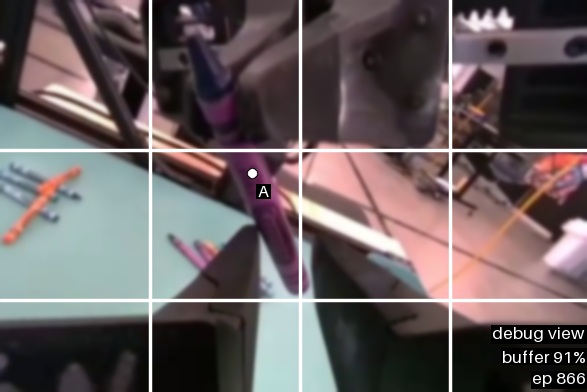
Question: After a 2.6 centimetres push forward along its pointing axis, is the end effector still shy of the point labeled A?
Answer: No.

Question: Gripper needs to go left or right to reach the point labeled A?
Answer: Left.

